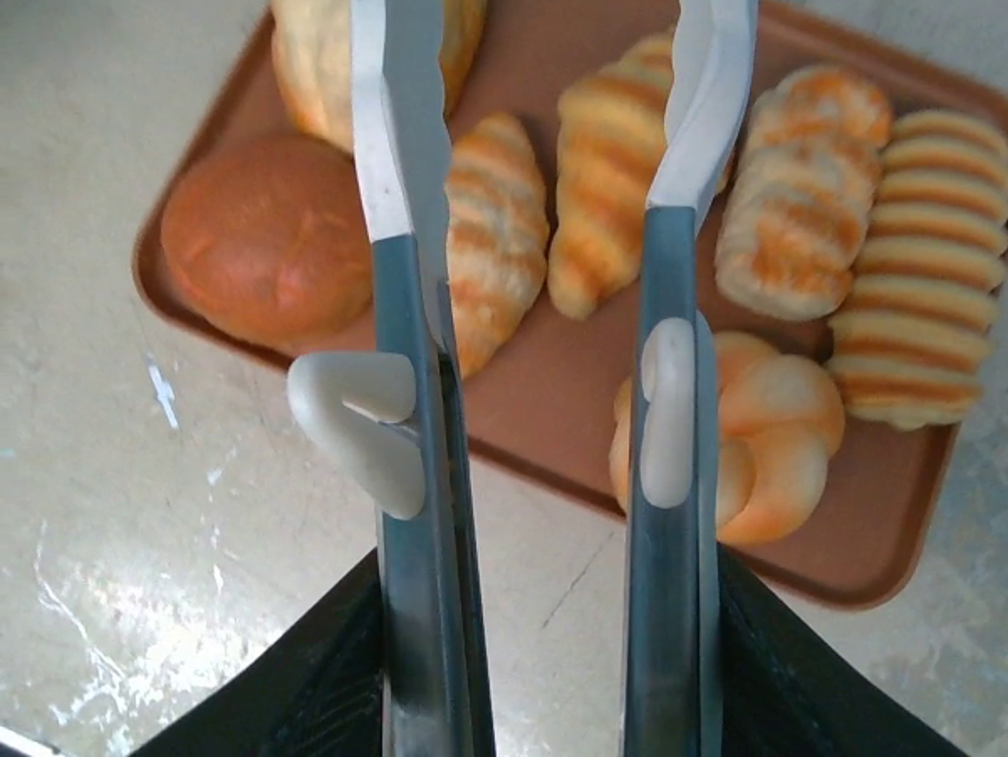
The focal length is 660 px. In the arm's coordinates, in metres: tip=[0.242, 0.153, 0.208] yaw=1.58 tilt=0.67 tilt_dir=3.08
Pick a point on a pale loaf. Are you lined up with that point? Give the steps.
Pale loaf: pixel (311, 36)
Going straight down, the gripper lands at: (526, 505)
Offset right in the picture ~ -0.091 m
Offset up in the picture ~ 0.197 m
Picture right, in the arm's axes = (cos(yaw), sin(yaw)) = (cos(1.58), sin(1.58)) = (-0.009, 1.000)
Picture up, in the arm's axes = (-sin(yaw), cos(yaw)) = (-1.000, -0.009)
Move = offset right * picture right + offset up * picture up = -0.091 * (-0.009, 1.000) + 0.197 * (-1.000, -0.009) = (-0.196, -0.093) m
New position = tip + move = (0.242, 0.153) + (-0.196, -0.093) = (0.046, 0.060) m
Distance to move = sqrt((-0.196)**2 + (-0.093)**2) = 0.217 m
Lined up (within 0.02 m)? 0.217 >= 0.02, so no
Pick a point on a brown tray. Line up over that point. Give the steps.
Brown tray: pixel (554, 405)
Going straight down, the gripper lands at: (526, 505)
Offset right in the picture ~ 0.012 m
Offset up in the picture ~ 0.045 m
Picture right, in the arm's axes = (cos(yaw), sin(yaw)) = (cos(1.58), sin(1.58)) = (-0.009, 1.000)
Picture up, in the arm's axes = (-sin(yaw), cos(yaw)) = (-1.000, -0.009)
Move = offset right * picture right + offset up * picture up = 0.012 * (-0.009, 1.000) + 0.045 * (-1.000, -0.009) = (-0.045, 0.012) m
New position = tip + move = (0.242, 0.153) + (-0.045, 0.012) = (0.197, 0.165) m
Distance to move = sqrt((-0.045)**2 + 0.012**2) = 0.047 m
Lined up to begin with (within 0.02 m)? 0.047 >= 0.02, so no
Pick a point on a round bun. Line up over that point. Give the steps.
Round bun: pixel (269, 237)
Going straight down, the gripper lands at: (526, 505)
Offset right in the picture ~ -0.103 m
Offset up in the picture ~ 0.108 m
Picture right, in the arm's axes = (cos(yaw), sin(yaw)) = (cos(1.58), sin(1.58)) = (-0.009, 1.000)
Picture up, in the arm's axes = (-sin(yaw), cos(yaw)) = (-1.000, -0.009)
Move = offset right * picture right + offset up * picture up = -0.103 * (-0.009, 1.000) + 0.108 * (-1.000, -0.009) = (-0.107, -0.104) m
New position = tip + move = (0.242, 0.153) + (-0.107, -0.104) = (0.135, 0.049) m
Distance to move = sqrt((-0.107)**2 + (-0.104)**2) = 0.149 m
Lined up to begin with (within 0.02 m)? 0.149 >= 0.02, so no
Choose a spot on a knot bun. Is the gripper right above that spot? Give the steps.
Knot bun: pixel (755, 438)
Going straight down, the gripper lands at: (526, 505)
Offset right in the picture ~ 0.093 m
Offset up in the picture ~ 0.027 m
Picture right, in the arm's axes = (cos(yaw), sin(yaw)) = (cos(1.58), sin(1.58)) = (-0.009, 1.000)
Picture up, in the arm's axes = (-sin(yaw), cos(yaw)) = (-1.000, -0.009)
Move = offset right * picture right + offset up * picture up = 0.093 * (-0.009, 1.000) + 0.027 * (-1.000, -0.009) = (-0.028, 0.093) m
New position = tip + move = (0.242, 0.153) + (-0.028, 0.093) = (0.214, 0.246) m
Distance to move = sqrt((-0.028)**2 + 0.093**2) = 0.097 m
Lined up (within 0.02 m)? 0.097 >= 0.02, so no
